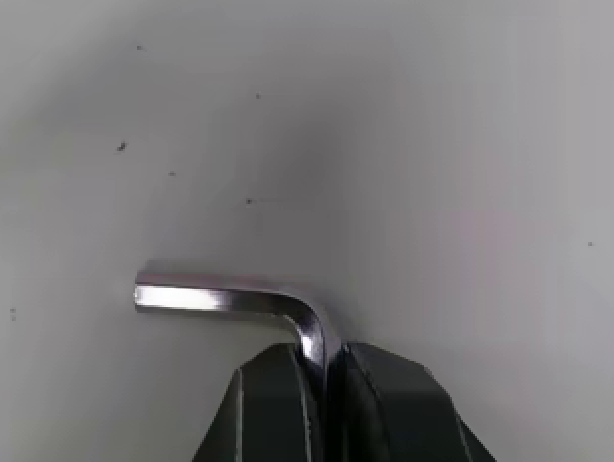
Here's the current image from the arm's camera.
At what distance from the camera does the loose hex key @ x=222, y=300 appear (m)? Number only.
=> 0.10
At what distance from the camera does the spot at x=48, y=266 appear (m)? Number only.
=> 0.10
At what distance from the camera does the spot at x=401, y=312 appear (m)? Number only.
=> 0.11
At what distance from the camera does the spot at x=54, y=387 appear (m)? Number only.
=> 0.10
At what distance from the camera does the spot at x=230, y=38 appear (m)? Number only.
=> 0.12
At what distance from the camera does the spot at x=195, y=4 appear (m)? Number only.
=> 0.12
